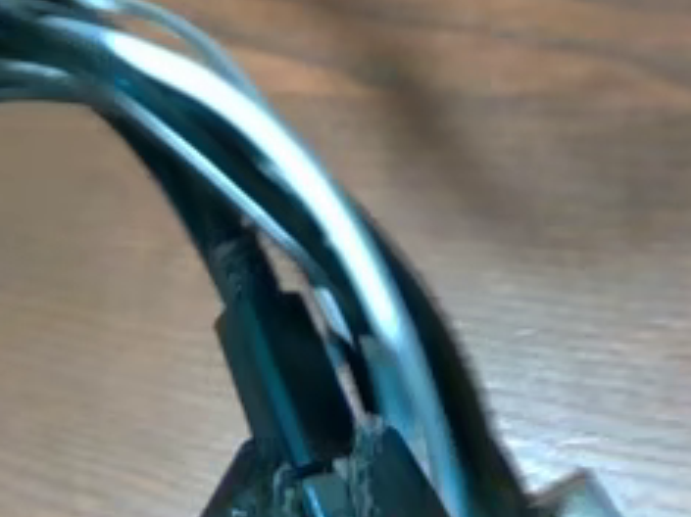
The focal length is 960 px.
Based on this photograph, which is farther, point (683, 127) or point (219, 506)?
point (683, 127)

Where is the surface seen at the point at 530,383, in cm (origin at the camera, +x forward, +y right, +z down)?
(26.9, 5.1, 3.4)

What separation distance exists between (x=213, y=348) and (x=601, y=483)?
123 millimetres

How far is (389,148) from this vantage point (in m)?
0.285

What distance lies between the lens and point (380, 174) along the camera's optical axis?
0.937ft

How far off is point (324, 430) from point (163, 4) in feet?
0.810

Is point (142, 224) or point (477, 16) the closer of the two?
point (477, 16)

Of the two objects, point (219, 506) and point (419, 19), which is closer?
point (219, 506)

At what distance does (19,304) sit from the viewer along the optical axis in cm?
33.6

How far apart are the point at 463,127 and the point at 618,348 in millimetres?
74

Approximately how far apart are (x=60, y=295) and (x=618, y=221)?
18.7 cm

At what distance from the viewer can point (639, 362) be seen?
25.9 centimetres

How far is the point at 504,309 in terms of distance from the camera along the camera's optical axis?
0.892 ft

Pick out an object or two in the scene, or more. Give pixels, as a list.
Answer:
- cables (245, 151)

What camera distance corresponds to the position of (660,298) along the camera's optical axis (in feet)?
0.842

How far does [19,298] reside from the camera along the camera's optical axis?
0.336m

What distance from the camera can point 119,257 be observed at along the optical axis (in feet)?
1.052

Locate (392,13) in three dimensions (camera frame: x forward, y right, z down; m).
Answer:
(0.284, 0.014, -0.074)
